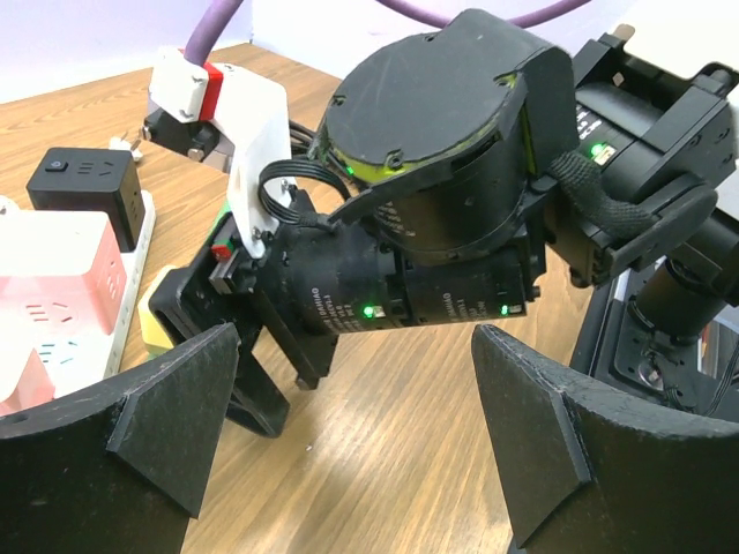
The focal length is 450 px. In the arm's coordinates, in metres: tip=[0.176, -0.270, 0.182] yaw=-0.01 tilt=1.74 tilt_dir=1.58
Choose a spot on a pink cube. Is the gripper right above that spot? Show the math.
Pink cube: at (62, 271)
Going straight down, the gripper lands at: (320, 534)
Offset right in the picture ≈ -0.164 m
Offset up in the picture ≈ 0.099 m
Picture right, in the arm's axes = (cos(yaw), sin(yaw)) = (cos(-0.01), sin(-0.01)) = (1.000, -0.010)
Picture up, in the arm's axes = (-sin(yaw), cos(yaw)) = (0.010, 1.000)
Move = offset right · picture right + offset up · picture up = -0.164 · (1.000, -0.010) + 0.099 · (0.010, 1.000) = (-0.163, 0.101) m
Goal = tip + move = (0.176, -0.270) + (-0.163, 0.101) = (0.013, -0.169) m
Length of the move = √((-0.163)² + 0.101²) = 0.192 m
Lined up (within 0.02 m)? 0.192 ≥ 0.02, so no
